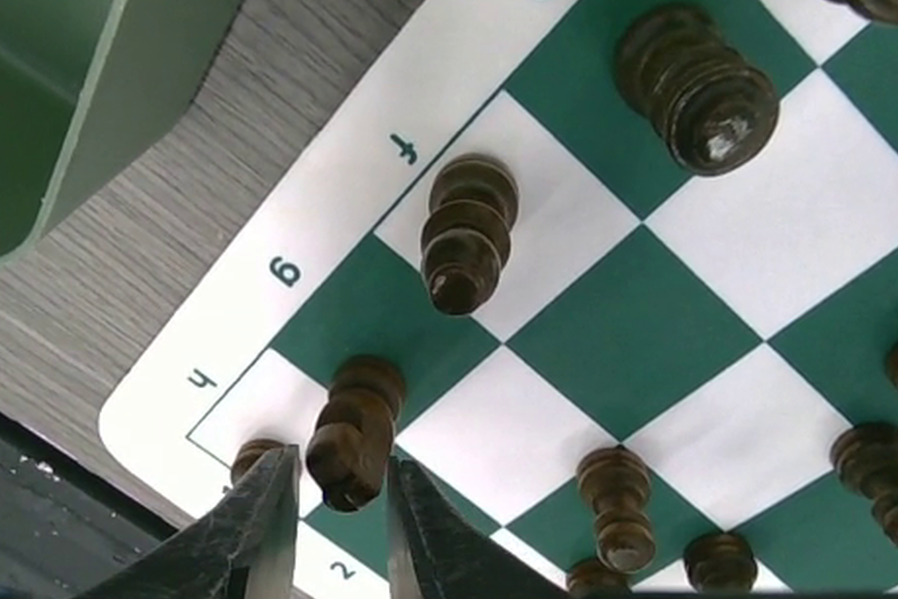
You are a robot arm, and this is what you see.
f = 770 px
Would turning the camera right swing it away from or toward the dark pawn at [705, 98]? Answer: toward
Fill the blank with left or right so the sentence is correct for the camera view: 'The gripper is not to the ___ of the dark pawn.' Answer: right
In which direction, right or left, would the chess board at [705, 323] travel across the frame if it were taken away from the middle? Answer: right
